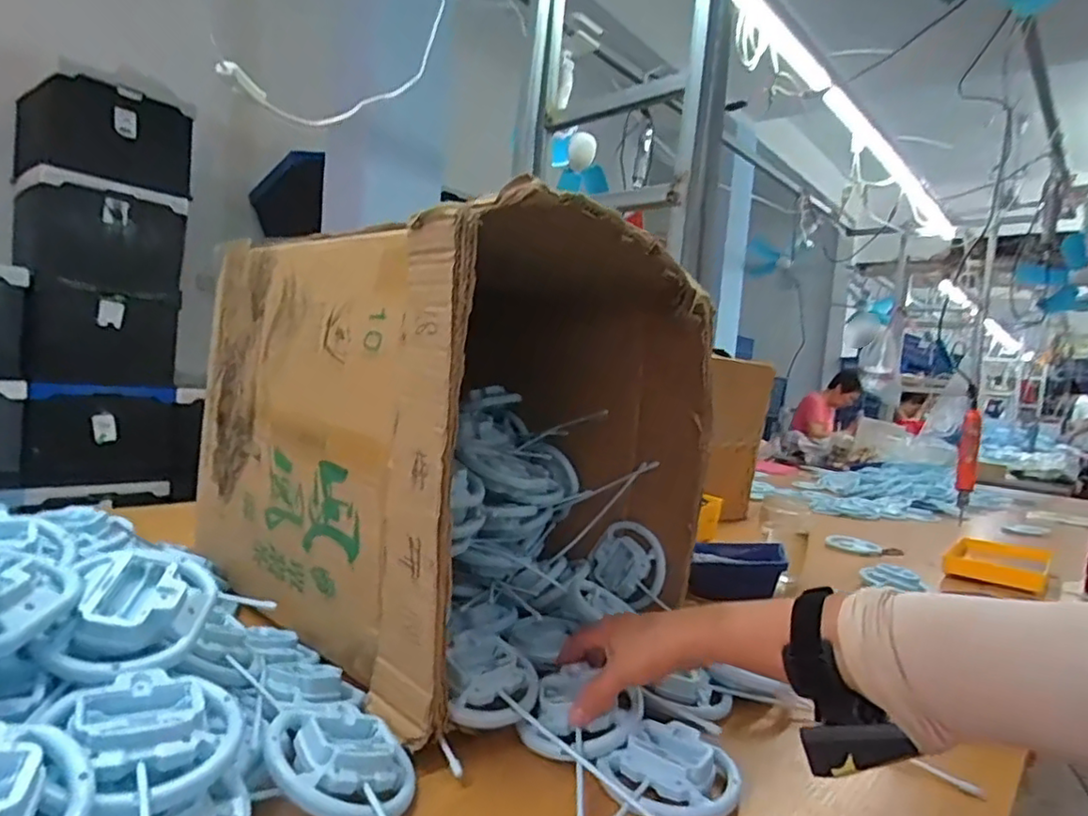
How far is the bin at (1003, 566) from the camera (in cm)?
112.9
